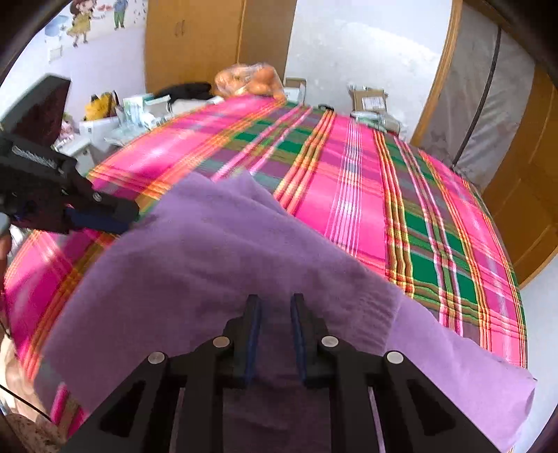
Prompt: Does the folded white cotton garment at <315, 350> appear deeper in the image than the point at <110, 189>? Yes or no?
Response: Not in frame

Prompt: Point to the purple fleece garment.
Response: <216, 251>

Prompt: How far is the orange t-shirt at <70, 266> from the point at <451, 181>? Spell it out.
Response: Not in the image

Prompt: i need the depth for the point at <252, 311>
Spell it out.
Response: Ninety-nine millimetres

